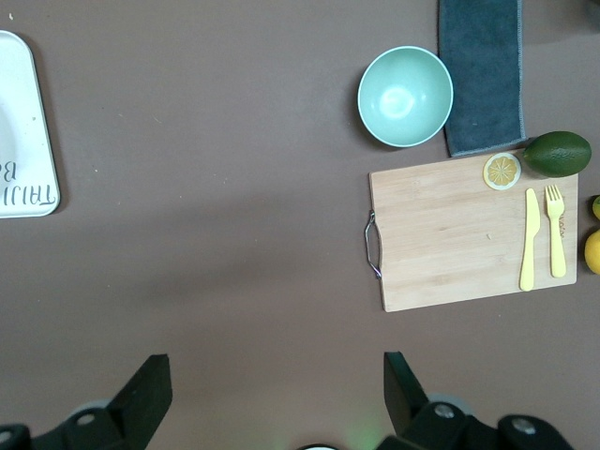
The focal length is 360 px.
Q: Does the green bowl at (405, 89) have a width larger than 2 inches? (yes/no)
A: Yes.
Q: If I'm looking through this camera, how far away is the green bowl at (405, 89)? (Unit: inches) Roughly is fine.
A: 21
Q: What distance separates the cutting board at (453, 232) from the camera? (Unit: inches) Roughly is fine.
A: 23
